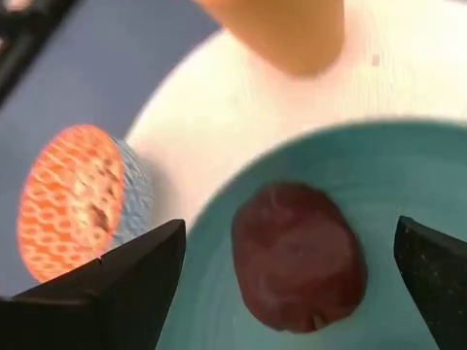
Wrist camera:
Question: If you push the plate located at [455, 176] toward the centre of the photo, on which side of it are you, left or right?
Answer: right

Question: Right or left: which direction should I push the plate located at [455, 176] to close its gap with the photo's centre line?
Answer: left

